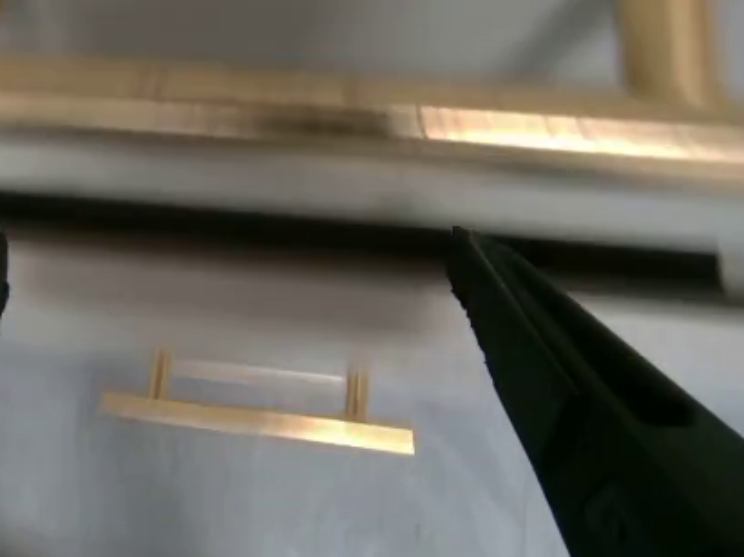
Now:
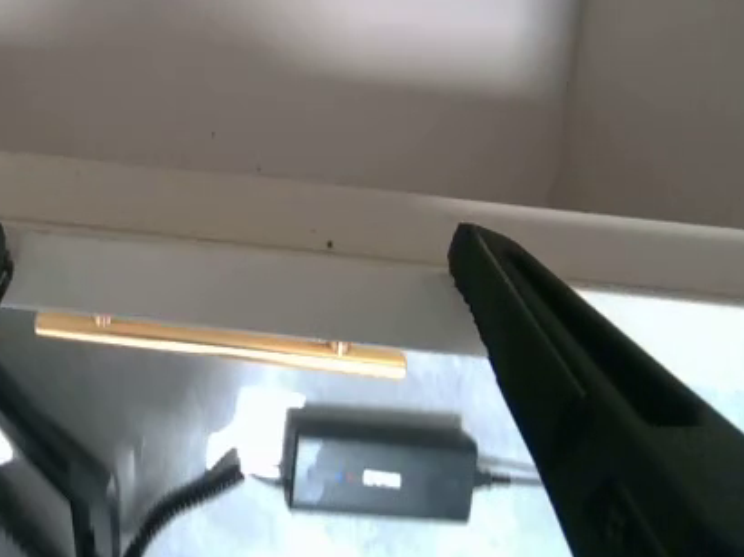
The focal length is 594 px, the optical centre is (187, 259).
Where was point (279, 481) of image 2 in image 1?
out of view
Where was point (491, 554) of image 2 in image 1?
out of view
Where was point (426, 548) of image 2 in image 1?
out of view
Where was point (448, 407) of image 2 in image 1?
out of view
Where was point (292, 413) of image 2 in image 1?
out of view
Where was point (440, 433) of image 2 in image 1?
out of view
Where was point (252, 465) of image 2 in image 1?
out of view
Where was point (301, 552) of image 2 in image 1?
out of view
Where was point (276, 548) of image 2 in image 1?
out of view
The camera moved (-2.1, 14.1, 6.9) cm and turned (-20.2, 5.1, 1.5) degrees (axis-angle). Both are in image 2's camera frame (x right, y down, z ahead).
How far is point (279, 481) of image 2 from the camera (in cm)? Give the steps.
Match in image 1: out of view, so can't triangulate
Depth: about 69.1 cm
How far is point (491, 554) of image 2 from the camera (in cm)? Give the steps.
Match in image 1: out of view, so can't triangulate
Depth: about 70.0 cm
